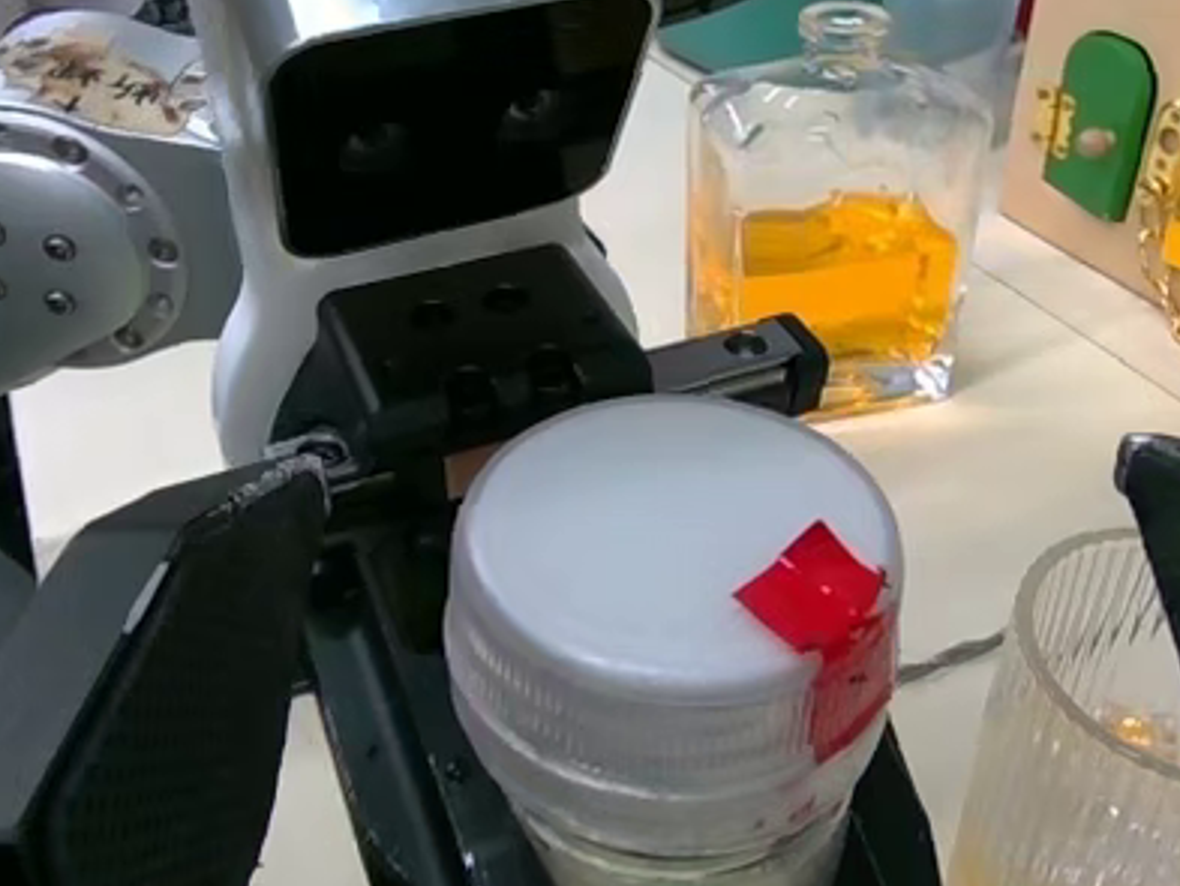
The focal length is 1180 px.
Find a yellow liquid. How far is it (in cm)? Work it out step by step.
Pixel: (863, 265)
Edges: (692, 301), (953, 301)
Size in pixels = 953 - 692 = 261 px
Physical size: about 9.0 cm
Depth = focal length * physical size / size in pixels = 1180 * 9.0 / 261 = 40.7 cm
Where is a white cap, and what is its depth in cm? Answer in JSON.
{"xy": [635, 710], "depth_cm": 8.5}
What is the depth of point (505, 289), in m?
0.159
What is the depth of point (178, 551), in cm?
7.2
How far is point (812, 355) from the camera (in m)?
0.184
